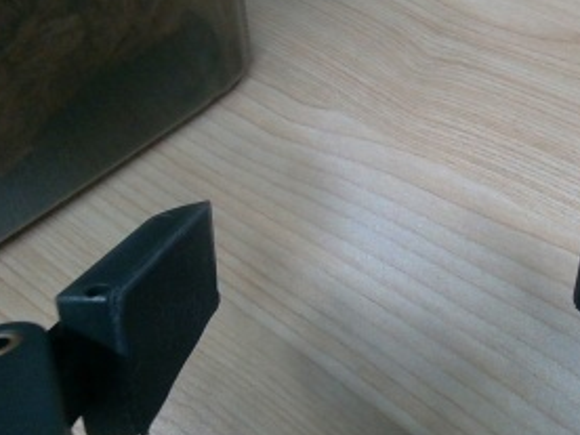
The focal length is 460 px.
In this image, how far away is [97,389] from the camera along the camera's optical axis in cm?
7.1

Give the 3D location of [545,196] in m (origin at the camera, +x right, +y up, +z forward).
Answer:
(0.085, 0.007, 0.142)

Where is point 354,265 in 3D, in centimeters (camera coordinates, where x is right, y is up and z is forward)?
(2.0, -1.5, 13.9)

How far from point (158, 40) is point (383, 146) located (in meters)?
0.082

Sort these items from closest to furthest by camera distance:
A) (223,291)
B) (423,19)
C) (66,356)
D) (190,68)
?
1. (66,356)
2. (223,291)
3. (190,68)
4. (423,19)

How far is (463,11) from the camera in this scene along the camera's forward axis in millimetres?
196

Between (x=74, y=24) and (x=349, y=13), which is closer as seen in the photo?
(x=74, y=24)

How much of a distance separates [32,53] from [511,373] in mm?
152

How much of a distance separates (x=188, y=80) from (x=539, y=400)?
0.492 feet

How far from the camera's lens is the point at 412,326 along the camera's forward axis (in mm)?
126

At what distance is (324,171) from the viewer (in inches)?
6.26

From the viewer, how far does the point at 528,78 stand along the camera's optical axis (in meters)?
0.170

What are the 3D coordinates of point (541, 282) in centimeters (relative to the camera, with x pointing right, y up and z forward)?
(7.5, -2.0, 12.7)

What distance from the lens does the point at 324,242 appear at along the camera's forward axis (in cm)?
14.5

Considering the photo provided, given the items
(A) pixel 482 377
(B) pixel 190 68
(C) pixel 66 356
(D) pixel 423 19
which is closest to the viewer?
(C) pixel 66 356

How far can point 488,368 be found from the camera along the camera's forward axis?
0.118 m

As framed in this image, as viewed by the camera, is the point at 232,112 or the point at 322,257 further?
the point at 232,112

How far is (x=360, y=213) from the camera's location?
0.487ft

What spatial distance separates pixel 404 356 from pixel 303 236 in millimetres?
48

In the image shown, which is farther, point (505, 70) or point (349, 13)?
point (349, 13)

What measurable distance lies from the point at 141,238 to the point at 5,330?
2.3cm

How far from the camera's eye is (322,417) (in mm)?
118

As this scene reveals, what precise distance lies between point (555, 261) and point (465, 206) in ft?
0.105
